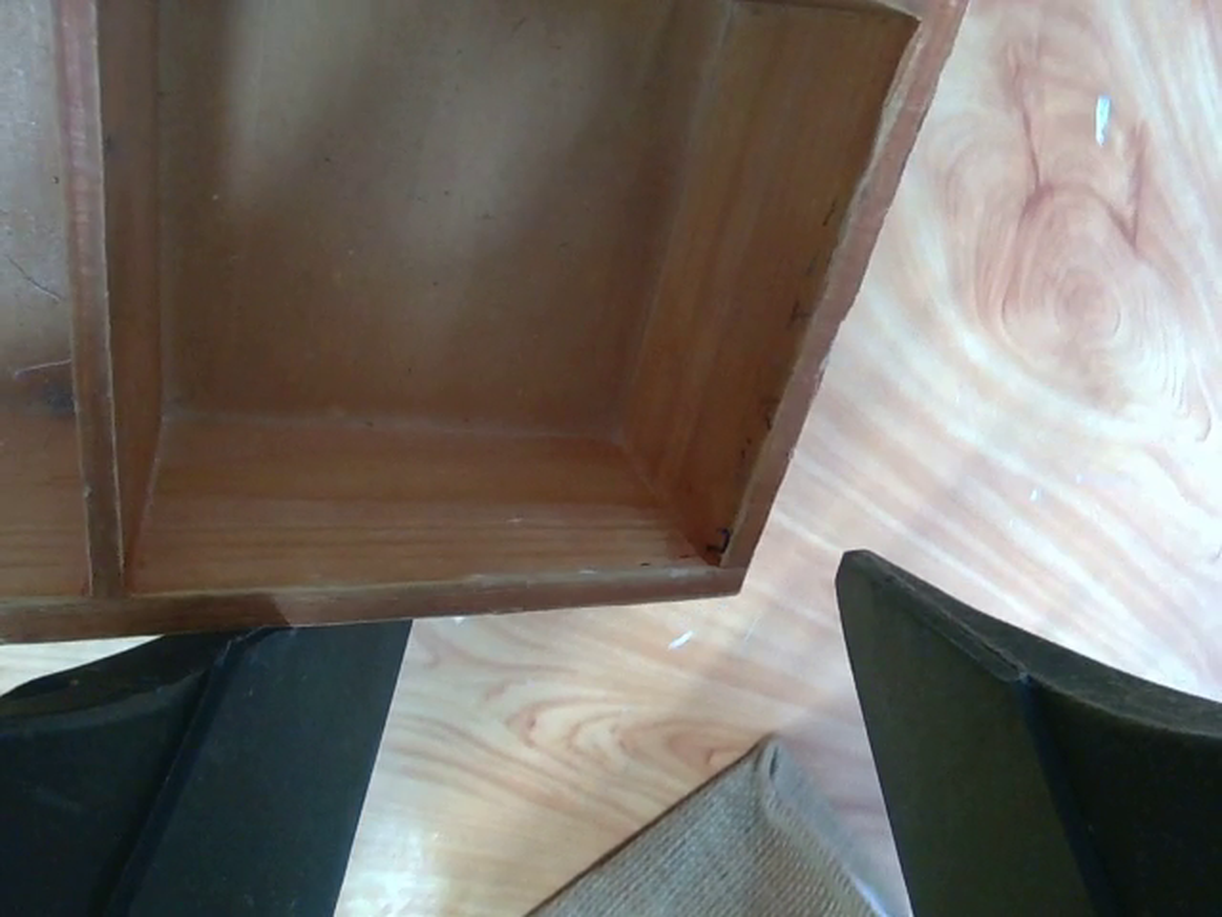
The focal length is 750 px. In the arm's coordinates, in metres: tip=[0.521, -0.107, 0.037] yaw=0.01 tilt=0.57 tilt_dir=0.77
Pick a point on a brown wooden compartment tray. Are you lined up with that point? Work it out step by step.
Brown wooden compartment tray: pixel (426, 306)
Where the gripper would land: (581, 507)
Offset right in the picture ~ -0.031 m
Offset up in the picture ~ 0.053 m
Picture right, in the arm's axes = (cos(yaw), sin(yaw)) = (cos(0.01), sin(0.01)) = (1.000, 0.010)
Picture up, in the arm's axes = (-sin(yaw), cos(yaw)) = (-0.010, 1.000)
Move = offset right * picture right + offset up * picture up = -0.031 * (1.000, 0.010) + 0.053 * (-0.010, 1.000) = (-0.032, 0.053) m
Target = tip + move = (0.521, -0.107) + (-0.032, 0.053) = (0.489, -0.054) m
Length of the move = sqrt((-0.032)**2 + 0.053**2) = 0.062 m
Lined up (within 0.02 m)? 0.062 >= 0.02, so no
